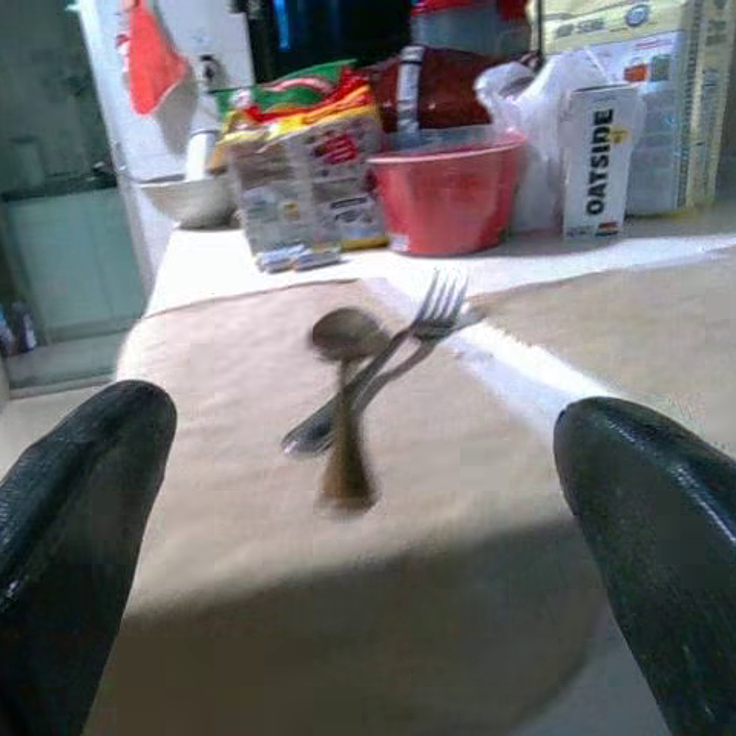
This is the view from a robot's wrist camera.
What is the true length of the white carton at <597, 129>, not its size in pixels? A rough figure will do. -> 11 cm
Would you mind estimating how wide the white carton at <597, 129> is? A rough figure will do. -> 5 cm
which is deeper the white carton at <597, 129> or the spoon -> the white carton
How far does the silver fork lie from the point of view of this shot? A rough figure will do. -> 36 cm
